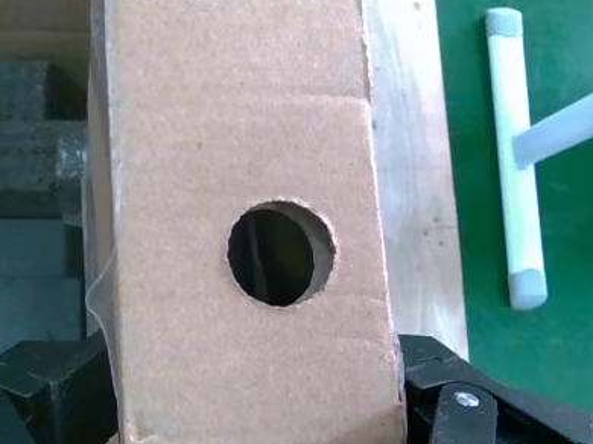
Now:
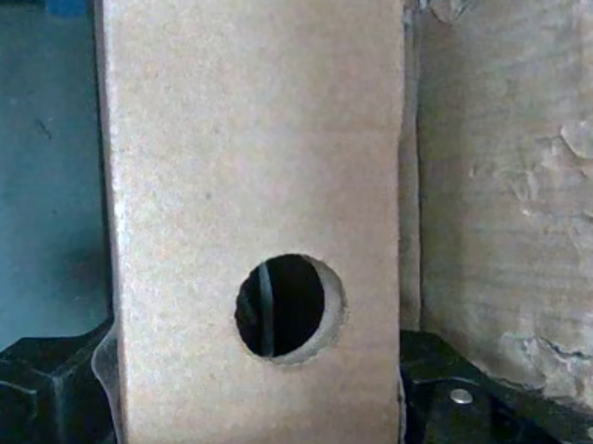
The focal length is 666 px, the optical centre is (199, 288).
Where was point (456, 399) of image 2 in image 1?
on the gripper
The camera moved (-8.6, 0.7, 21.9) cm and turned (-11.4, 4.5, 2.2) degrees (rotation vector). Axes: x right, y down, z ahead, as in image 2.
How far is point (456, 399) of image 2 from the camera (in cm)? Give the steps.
Same point in image 1: it moves with the camera, so can't triangulate
Depth ≈ 11.5 cm
